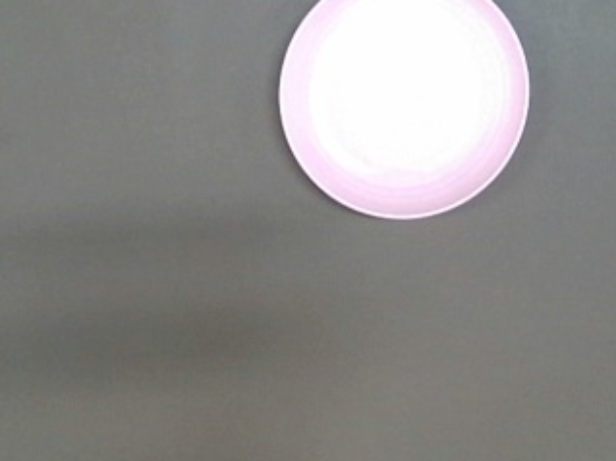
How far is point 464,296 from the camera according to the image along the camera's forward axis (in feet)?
2.117

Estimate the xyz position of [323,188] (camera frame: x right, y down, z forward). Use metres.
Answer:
(0.013, -0.035, 0.609)

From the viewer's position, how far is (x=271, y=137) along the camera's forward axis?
2.048ft

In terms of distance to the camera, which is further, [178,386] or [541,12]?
[178,386]

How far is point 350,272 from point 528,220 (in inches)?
6.18

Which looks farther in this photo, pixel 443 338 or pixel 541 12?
pixel 443 338

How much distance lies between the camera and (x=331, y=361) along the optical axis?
65.9 cm

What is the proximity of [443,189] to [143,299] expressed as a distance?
0.898ft

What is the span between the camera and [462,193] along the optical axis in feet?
1.997

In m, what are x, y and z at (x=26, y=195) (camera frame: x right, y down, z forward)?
(-0.241, -0.030, 0.640)

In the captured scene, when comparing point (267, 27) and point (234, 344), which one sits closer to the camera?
point (267, 27)

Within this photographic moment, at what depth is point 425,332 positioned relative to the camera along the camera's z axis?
0.652m

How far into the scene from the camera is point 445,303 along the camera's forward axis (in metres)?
0.647

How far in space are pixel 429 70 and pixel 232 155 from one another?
176 millimetres

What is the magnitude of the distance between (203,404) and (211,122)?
0.821 feet

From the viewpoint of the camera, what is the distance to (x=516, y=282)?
64.2 centimetres

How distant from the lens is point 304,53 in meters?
0.593

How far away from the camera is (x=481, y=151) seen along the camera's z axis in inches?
23.95

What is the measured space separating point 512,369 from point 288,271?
216mm

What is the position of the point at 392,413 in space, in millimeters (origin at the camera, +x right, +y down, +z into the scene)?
(76, 164, 667)

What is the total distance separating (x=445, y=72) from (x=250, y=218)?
202mm
